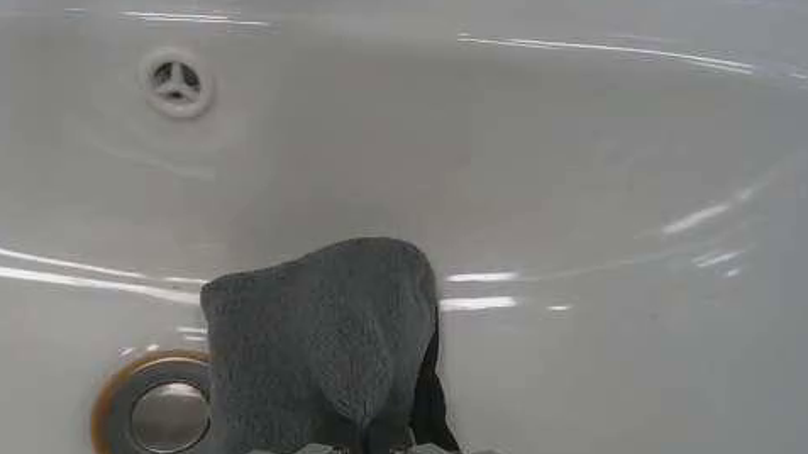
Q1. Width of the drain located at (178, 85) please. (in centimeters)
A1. Roughly 2.7 centimeters

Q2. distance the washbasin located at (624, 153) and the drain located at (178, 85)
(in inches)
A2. Roughly 6.7 inches

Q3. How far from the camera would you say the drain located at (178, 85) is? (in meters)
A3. Roughly 0.251 meters

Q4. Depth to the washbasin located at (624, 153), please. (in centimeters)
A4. Roughly 24.5 centimeters

